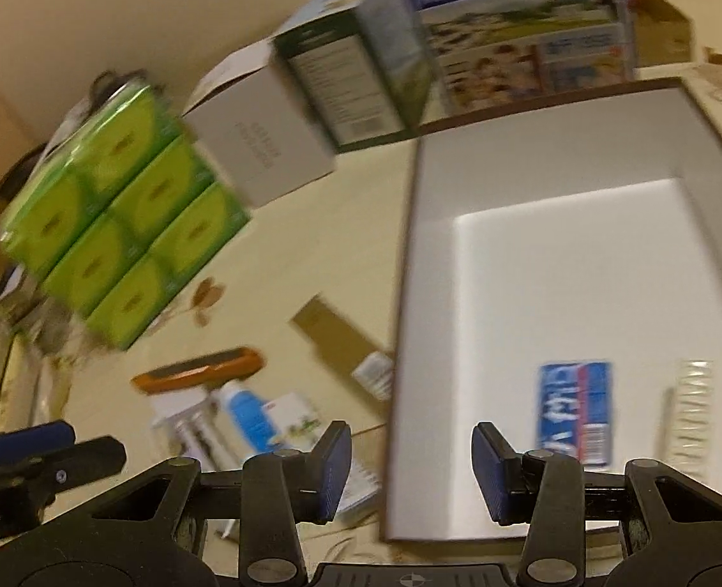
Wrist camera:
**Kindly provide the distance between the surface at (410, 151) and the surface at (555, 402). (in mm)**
409mm or so.

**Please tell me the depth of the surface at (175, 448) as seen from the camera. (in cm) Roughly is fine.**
47cm from the camera.

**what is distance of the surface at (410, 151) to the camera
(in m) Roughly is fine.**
It's 0.60m away.

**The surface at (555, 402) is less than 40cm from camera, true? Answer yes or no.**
Yes

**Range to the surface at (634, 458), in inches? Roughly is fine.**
Roughly 11in from the viewpoint.

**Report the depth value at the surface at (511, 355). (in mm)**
About 367mm from the camera.

